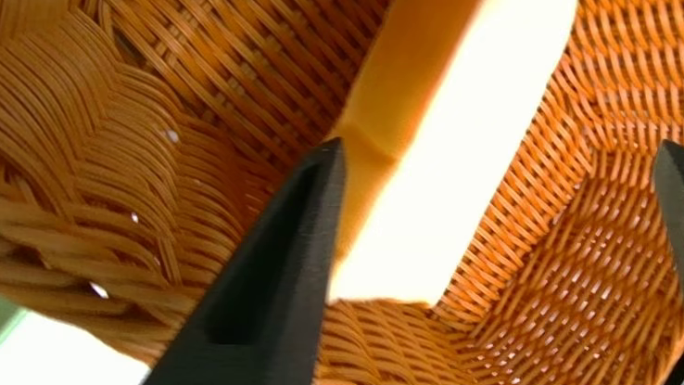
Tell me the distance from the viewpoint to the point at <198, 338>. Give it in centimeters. 8.3 cm
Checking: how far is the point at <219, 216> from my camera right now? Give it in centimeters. 15.4 cm
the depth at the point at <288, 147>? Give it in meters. 0.205 m
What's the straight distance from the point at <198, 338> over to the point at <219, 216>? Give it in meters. 0.072 m
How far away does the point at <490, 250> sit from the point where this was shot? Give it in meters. 0.275 m
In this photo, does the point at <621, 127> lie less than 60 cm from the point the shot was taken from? yes
